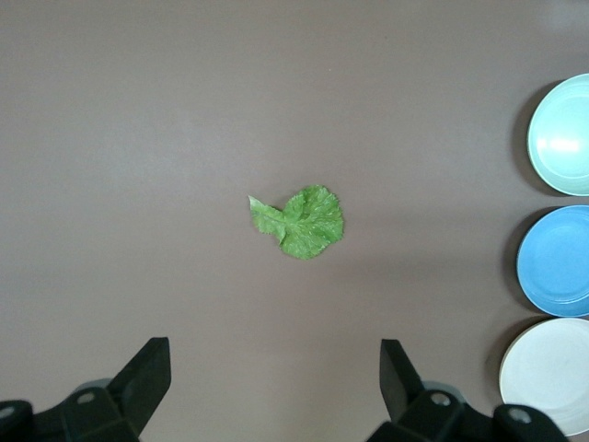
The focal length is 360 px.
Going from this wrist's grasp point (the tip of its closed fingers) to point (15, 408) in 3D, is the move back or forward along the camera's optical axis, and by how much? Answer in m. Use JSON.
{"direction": "back", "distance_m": 0.066}

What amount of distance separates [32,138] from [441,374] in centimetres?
83.3

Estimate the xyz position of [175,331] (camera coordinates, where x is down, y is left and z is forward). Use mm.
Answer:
(191, 220, 642)

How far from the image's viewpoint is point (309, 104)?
23.52 inches

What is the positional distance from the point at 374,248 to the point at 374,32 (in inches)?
14.20

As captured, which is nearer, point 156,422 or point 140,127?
point 140,127

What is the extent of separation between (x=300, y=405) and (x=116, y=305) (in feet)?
1.256

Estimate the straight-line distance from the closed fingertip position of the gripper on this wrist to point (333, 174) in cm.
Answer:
47.7

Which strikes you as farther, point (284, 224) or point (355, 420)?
point (355, 420)

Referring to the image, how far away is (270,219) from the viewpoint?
612 millimetres

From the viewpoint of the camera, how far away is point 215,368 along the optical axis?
0.651 m

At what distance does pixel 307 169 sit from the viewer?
61.0cm

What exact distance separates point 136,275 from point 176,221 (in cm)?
12.2

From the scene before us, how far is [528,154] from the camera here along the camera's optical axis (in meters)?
0.589

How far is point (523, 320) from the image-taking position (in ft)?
2.108

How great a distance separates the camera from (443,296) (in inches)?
25.06

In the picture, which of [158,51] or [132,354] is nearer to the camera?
[158,51]

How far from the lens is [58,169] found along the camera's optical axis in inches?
23.90

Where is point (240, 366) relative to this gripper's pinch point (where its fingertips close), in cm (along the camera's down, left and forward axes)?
(19.6, 9.3, 48.6)

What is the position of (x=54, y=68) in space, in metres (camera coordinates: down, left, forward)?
(-0.260, 0.404, 0.588)

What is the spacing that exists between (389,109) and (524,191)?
10.86 inches

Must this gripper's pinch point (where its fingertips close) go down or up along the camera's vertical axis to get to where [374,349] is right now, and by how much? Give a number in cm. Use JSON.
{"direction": "down", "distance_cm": 16.4}

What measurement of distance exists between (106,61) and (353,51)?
1.349 ft

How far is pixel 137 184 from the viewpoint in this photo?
0.611 metres

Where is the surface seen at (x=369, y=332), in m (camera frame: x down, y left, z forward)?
(0.195, -0.130, 0.644)
